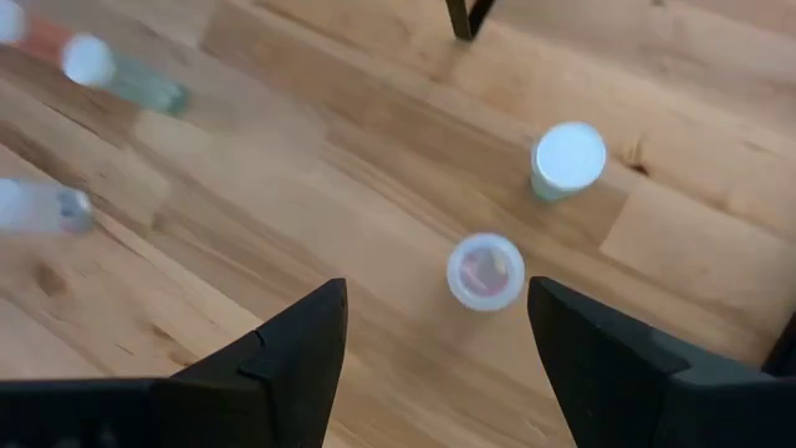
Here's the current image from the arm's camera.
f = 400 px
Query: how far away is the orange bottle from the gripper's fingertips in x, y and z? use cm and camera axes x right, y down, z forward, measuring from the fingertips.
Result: (-23.9, -13.5, 13.4)
